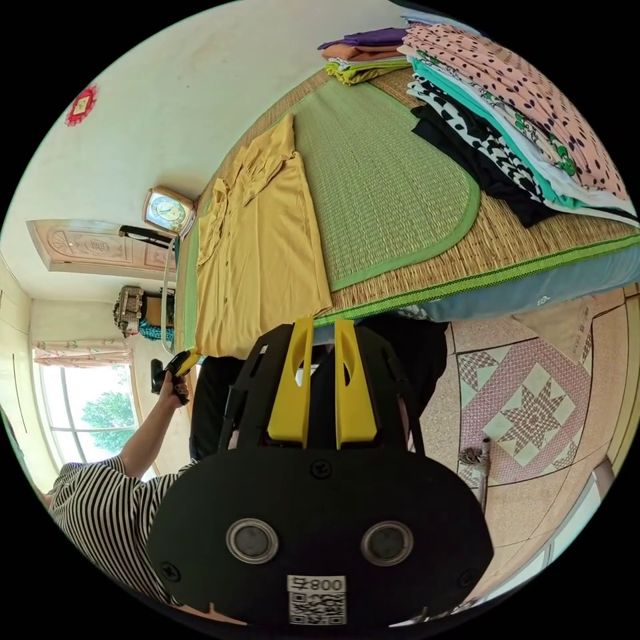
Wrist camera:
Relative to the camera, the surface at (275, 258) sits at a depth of 34.4 centimetres.
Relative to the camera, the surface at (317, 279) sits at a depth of 27.1 centimetres.
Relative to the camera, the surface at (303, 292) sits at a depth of 29.4 centimetres.
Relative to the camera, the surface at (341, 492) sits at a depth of 3.9 centimetres.
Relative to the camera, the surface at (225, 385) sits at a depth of 50.8 centimetres.
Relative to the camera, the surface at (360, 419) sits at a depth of 6.4 centimetres.
